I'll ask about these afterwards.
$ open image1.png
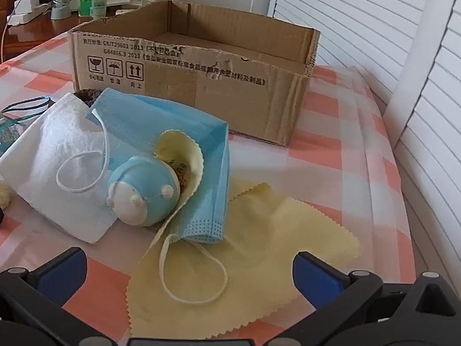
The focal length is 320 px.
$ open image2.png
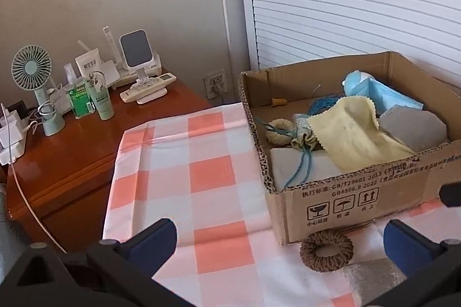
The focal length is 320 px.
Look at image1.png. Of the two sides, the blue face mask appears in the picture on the left.
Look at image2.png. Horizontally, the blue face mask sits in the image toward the right.
